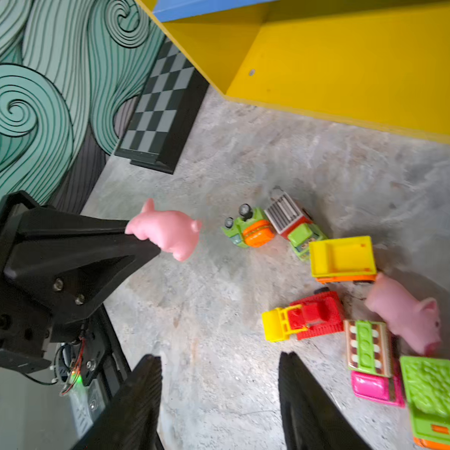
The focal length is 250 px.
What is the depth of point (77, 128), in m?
0.574
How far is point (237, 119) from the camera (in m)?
0.342
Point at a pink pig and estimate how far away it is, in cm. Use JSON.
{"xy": [169, 228], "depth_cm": 15.4}
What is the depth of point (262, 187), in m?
0.282
